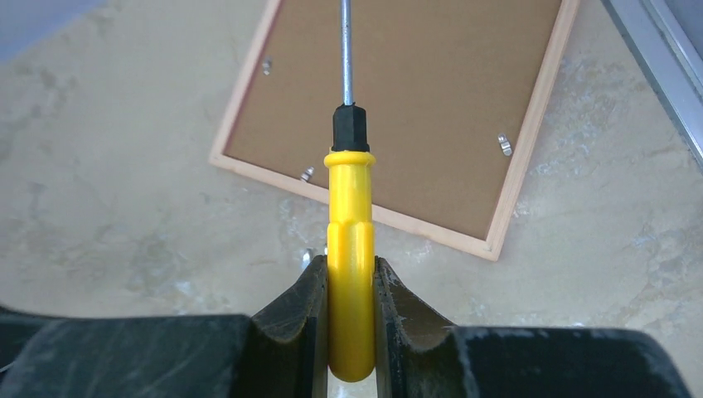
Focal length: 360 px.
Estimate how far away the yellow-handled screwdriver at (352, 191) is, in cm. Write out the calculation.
Actual size ≈ 1.5 cm
Opposite edges: (329, 191), (370, 191)
Apparent size = 370 - 329 = 41 px
Depth = focal length * actual size / apparent size = 360 * 1.5 / 41 = 13.2 cm
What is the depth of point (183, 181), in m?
0.452
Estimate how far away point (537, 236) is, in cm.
33.3
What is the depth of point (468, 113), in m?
0.358
